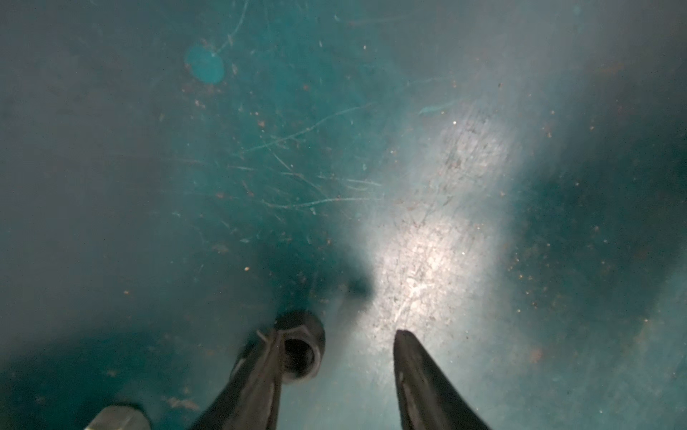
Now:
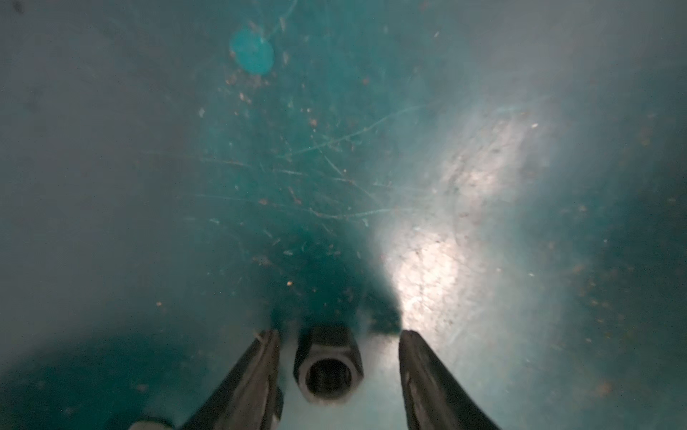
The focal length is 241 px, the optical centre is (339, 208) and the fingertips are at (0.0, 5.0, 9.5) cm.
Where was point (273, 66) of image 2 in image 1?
[223, 76]
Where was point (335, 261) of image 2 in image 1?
[287, 246]
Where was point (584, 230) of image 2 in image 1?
[505, 212]
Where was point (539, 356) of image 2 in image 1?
[477, 327]
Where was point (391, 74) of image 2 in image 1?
[328, 81]
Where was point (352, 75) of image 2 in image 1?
[294, 82]
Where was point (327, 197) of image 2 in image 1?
[277, 189]
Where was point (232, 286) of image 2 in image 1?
[194, 273]
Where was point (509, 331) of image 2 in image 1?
[448, 305]
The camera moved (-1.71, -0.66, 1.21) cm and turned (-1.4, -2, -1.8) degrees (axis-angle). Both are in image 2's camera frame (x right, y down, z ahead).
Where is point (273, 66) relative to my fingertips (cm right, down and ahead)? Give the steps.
Same point in image 1: (223, 76)
Lens distortion: small
With the camera's turn undone = (223, 76) rotated by (1.4, 2, 1.8) degrees = (236, 67)
Parallax in x = 236 - 273 = -37 px
Pixels from centre = 236 - 339 = -103 px
Depth = (focal length * move right - pixels from centre * move ahead) / parallax = (241 * (-1.71) - (-103) * 1.21) / (-37) = (-412.11 - (-124.63)) / (-37) = -287.48 / (-37) = 7.8 cm
Right of the camera ~ -2.1 cm
Down from the camera ~ -4.3 cm
From the fingertips = (right, down, depth) - fingertips = (-2.1, -4.3, 7.8) - (0.0, 5.0, 9.5) = (-2.1, -9.3, -1.7) cm
Between the fingers? no
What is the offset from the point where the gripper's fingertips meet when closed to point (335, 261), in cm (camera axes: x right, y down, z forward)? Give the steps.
Same point in image 1: (287, 246)
Lens distortion: small
With the camera's turn undone = (287, 246) rotated by (1.4, 2, 1.8) degrees = (295, 238)
Parallax in x = 295 - 335 = -40 px
Pixels from centre = 295 - 339 = -44 px
Depth = (focal length * move right - pixels from centre * move ahead) / parallax = (241 * (-1.71) - (-44) * 1.21) / (-40) = (-412.11 - (-53.24)) / (-40) = -358.87 / (-40) = 9.0 cm
Right of the camera ~ -0.2 cm
Down from the camera ~ 1.8 cm
From the fingertips = (right, down, depth) - fingertips = (-0.2, 1.8, 9.0) - (0.0, 5.0, 9.5) = (-0.2, -3.2, -0.5) cm
Between the fingers? no
